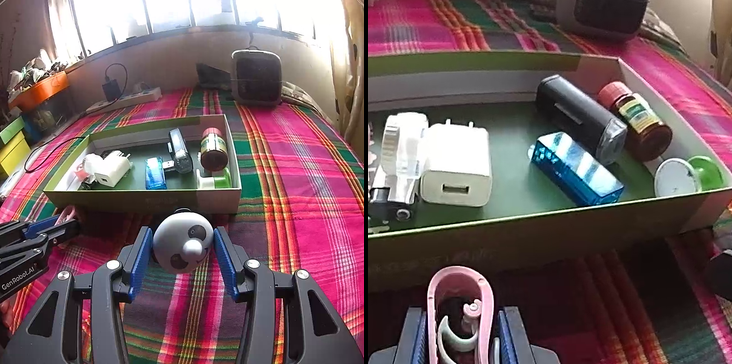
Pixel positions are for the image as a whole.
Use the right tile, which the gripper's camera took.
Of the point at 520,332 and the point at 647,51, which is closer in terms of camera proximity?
the point at 520,332

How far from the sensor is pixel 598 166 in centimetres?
20.4

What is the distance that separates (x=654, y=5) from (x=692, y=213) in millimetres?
591

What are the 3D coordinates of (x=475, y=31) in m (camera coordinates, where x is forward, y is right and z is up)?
(0.351, -0.069, 0.153)

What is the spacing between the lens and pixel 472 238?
128 mm

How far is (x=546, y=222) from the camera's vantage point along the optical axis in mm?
140

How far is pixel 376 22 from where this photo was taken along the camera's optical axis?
33.7 cm

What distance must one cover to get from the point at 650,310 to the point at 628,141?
0.119 m

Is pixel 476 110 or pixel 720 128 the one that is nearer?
pixel 476 110

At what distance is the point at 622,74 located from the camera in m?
0.288

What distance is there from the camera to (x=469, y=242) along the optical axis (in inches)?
5.07

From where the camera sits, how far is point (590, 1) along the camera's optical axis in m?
0.402

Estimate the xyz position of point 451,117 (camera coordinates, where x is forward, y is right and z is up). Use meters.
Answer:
(0.230, -0.061, 0.042)

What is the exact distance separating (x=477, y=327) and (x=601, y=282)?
3.07 inches

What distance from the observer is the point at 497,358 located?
10.0 cm

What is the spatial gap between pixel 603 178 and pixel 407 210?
0.334ft
